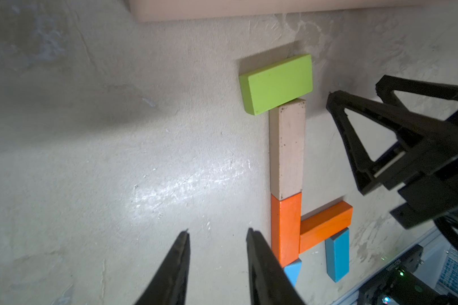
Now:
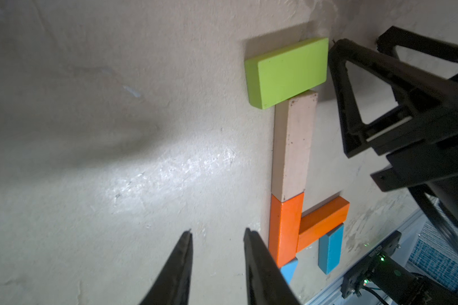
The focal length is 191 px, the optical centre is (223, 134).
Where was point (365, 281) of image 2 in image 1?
[386, 299]
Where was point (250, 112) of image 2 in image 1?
[246, 119]
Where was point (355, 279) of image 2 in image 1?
[372, 293]
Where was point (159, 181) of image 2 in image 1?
[170, 175]
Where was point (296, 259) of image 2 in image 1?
[299, 260]
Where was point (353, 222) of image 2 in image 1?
[362, 230]
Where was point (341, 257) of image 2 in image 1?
[352, 266]
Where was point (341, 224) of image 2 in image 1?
[346, 229]
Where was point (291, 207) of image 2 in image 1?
[290, 206]
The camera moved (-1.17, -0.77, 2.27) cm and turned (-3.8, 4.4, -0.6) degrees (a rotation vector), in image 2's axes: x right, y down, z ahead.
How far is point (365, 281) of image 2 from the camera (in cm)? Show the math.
Match in image 1: (386, 299)
Lens distortion: small, but non-square pixels can throw off triangulation
Depth ≈ 42.1 cm
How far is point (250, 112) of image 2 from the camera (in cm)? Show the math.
Match in image 1: (246, 119)
Lens distortion: small
With the camera's turn undone = (246, 119) rotated by (3.8, -4.4, 0.6) degrees = (232, 106)
Parallax in x = 232 - 250 = -18 px
Pixels from centre = 232 - 223 = 9 px
Depth = (focal length · move right - pixels from centre · move ahead) / parallax = (191 · (-1.17) - 9 · 2.27) / (-18) = (-223.47 - 20.43) / (-18) = -243.9 / (-18) = 13.6 cm
